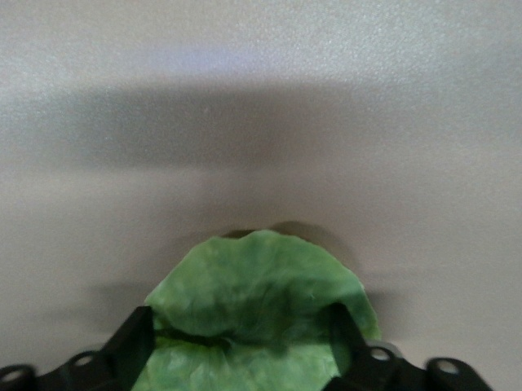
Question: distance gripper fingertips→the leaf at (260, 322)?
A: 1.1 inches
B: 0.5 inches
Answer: A

